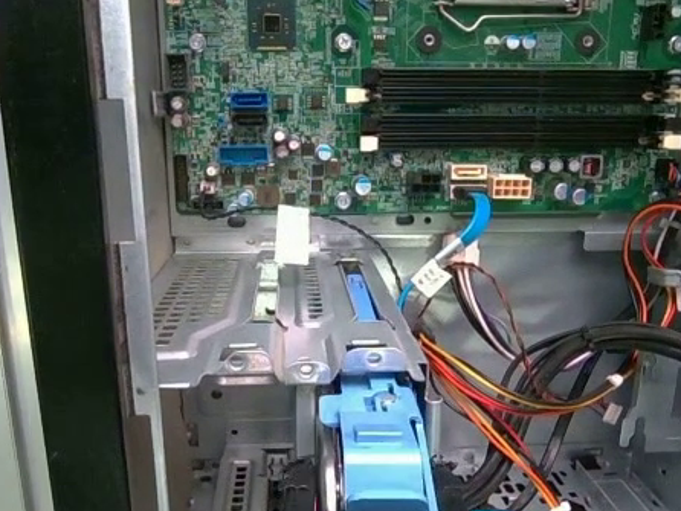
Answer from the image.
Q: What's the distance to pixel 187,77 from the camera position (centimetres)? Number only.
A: 26.6
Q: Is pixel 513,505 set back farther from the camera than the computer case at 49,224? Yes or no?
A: Yes
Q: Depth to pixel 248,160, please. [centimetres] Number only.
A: 28.0
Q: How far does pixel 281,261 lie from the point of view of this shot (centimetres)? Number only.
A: 23.8
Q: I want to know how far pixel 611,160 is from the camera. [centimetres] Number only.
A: 29.8
